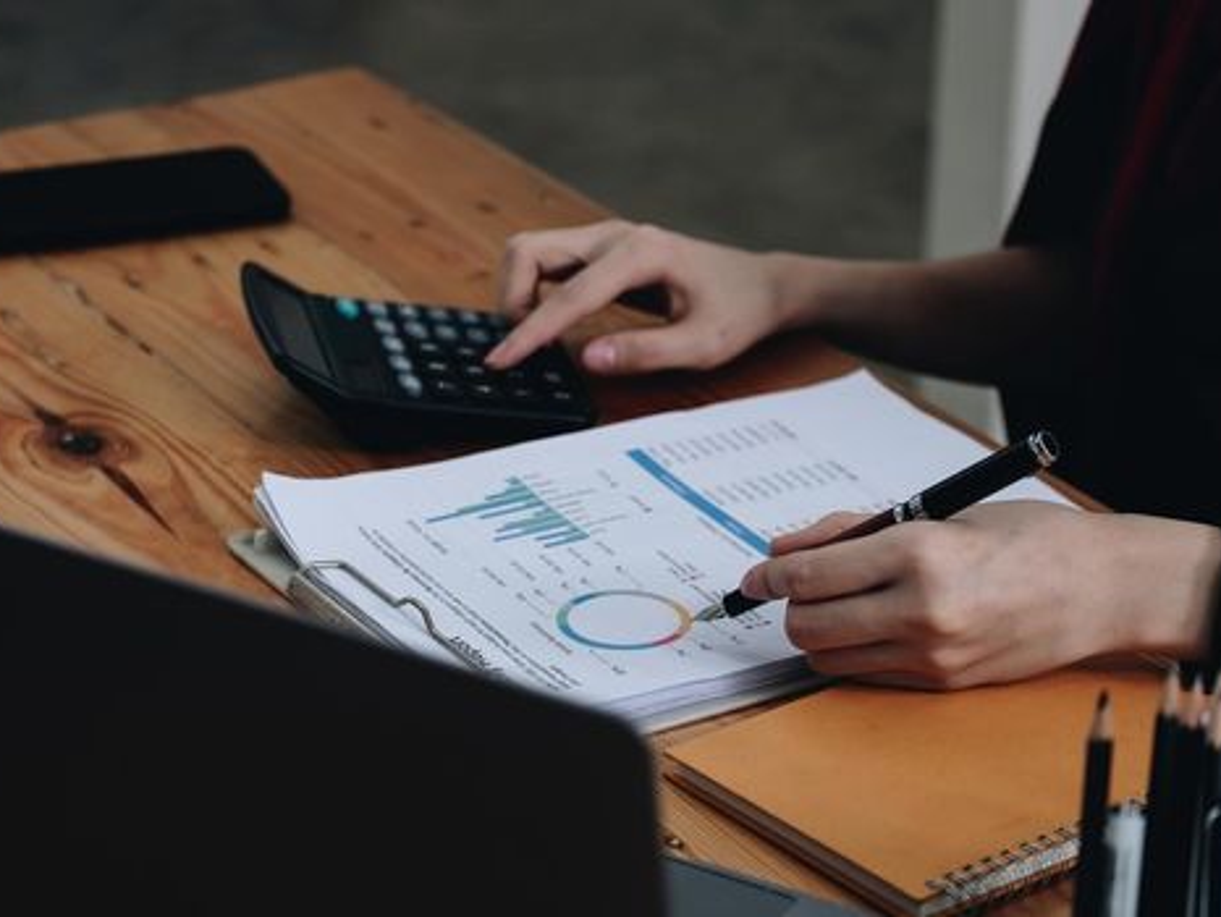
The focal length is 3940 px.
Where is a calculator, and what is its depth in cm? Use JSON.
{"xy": [410, 368], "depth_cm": 152.1}
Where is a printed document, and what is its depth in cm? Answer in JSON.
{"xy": [619, 538], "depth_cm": 141.3}
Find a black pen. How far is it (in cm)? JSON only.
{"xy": [931, 504], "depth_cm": 133.6}
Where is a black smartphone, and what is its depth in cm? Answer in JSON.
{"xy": [111, 200], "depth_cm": 173.2}
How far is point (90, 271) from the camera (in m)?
1.684
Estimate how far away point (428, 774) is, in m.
0.985
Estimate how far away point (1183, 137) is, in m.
1.573
